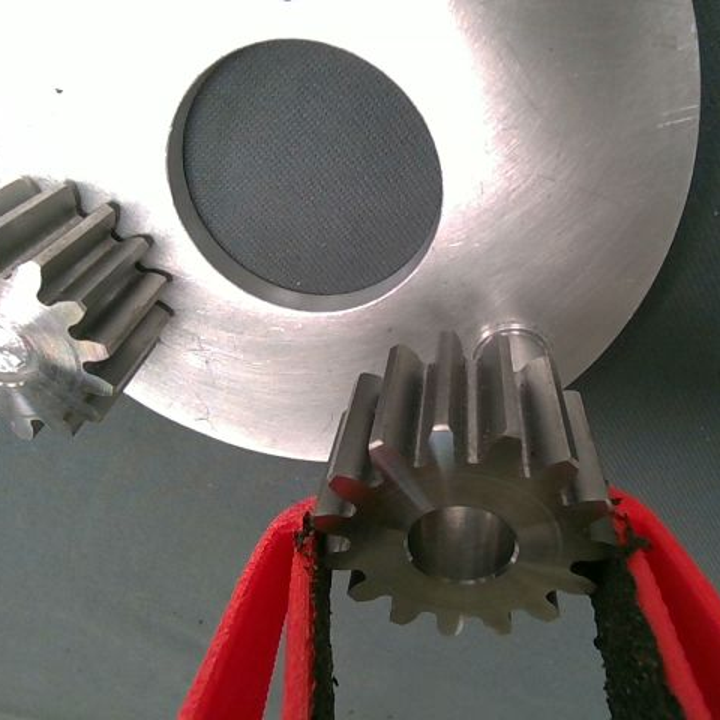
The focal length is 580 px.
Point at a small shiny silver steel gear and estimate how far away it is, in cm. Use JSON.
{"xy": [44, 314], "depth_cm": 8.9}
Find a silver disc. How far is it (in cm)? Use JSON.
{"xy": [557, 105], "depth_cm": 9.5}
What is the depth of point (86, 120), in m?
0.099
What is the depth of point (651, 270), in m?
0.110
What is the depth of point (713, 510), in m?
0.156
